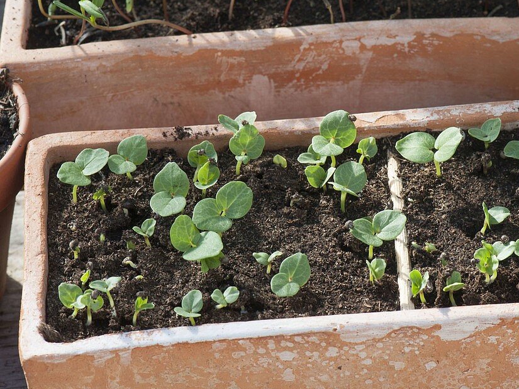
Give me the longest visible dimension of the green seedling leaf near (223, 207). Roughly is fine. Don't use digits.
four centimetres

Looking at this picture, how long is the small emerging sprout near (429, 144)? Roughly is fine. Don't use digits.
four centimetres

What is the direct line distance between the small emerging sprout near (429, 144) and the green seedling leaf near (223, 207)? Roughly is fine. Don't use digits.
thirteen centimetres

What's the z-distance of the green seedling leaf near (223, 207) from the camera? Roughly is fine. Don't use digits.
sixty-seven centimetres

